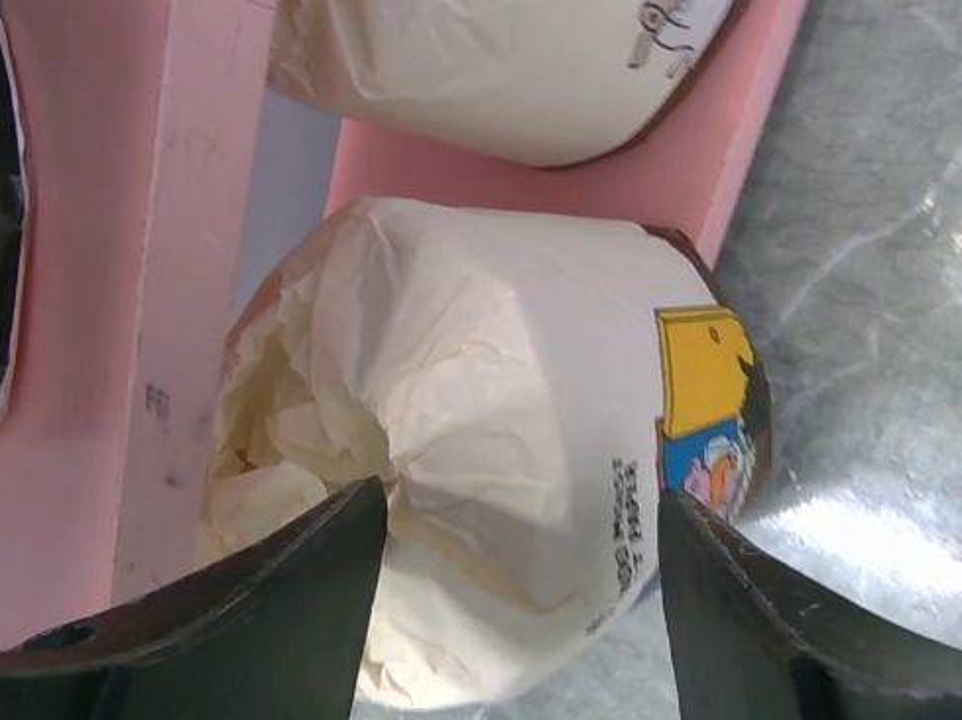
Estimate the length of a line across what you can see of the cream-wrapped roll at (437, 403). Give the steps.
Real size ≈ 10.1 cm
Opposite edges: (290, 256), (632, 598)
Apparent size = √((632 − 290)² + (598 − 256)²) = 484 px
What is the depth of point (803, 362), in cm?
25.0
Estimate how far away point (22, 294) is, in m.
0.137
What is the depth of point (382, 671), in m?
0.158
